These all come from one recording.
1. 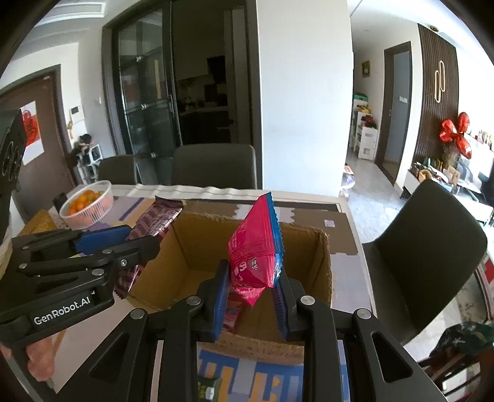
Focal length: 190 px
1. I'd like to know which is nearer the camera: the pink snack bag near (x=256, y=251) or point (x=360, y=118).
the pink snack bag near (x=256, y=251)
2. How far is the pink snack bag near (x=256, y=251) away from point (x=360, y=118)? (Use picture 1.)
3758 mm
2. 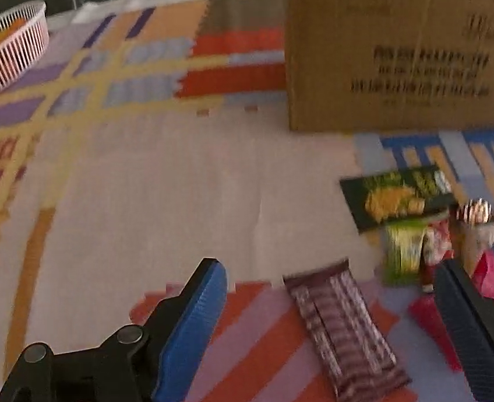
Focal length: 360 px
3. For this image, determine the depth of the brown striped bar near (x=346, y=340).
202 mm
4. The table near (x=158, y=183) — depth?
310 mm
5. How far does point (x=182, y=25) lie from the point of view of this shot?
509 mm
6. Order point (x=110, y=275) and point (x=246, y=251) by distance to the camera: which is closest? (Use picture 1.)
point (x=110, y=275)
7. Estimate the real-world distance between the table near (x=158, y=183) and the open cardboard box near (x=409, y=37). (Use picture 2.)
238 mm
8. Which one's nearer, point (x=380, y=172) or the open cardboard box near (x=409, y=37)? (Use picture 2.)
the open cardboard box near (x=409, y=37)
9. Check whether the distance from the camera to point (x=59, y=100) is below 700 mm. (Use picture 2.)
yep
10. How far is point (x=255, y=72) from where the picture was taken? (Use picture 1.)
971 mm
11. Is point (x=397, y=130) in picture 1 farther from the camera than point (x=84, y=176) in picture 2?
yep
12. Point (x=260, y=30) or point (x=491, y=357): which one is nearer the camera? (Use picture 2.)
point (x=491, y=357)
